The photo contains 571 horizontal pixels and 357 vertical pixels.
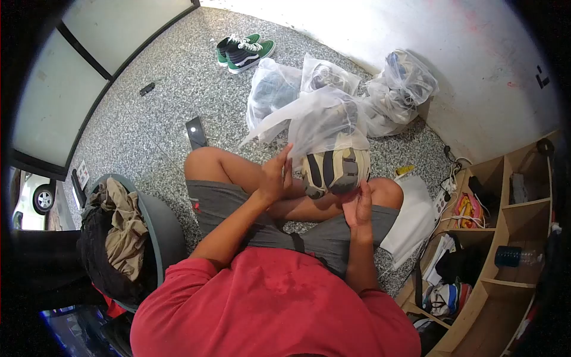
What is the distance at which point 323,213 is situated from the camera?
23.01 inches

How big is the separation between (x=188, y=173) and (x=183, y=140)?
0.314 metres

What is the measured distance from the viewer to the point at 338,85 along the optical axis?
643mm

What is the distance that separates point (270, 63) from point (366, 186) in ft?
2.270

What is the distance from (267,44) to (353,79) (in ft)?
1.542

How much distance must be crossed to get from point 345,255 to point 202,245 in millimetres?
391

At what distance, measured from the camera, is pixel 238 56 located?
671mm

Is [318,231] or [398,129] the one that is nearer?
[318,231]

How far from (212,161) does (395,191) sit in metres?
0.547

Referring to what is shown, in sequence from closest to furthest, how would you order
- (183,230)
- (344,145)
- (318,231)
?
(344,145) < (318,231) < (183,230)

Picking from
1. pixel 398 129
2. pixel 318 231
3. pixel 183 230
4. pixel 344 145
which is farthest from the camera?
pixel 398 129

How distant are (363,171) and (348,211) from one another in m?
0.118

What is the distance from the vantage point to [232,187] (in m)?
0.505

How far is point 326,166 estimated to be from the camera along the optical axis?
1.287ft

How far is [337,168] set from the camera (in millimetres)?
372

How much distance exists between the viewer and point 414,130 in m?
0.782

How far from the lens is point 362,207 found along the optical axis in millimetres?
383

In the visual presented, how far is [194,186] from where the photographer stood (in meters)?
0.484

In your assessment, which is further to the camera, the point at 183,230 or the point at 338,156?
the point at 183,230

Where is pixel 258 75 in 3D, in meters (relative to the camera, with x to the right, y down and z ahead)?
(-0.132, -0.452, 0.687)

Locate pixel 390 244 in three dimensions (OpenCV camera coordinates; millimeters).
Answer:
(415, 261, 630)

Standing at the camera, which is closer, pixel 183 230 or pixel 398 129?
pixel 183 230

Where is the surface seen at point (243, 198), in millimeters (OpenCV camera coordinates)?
(-132, 52, 514)
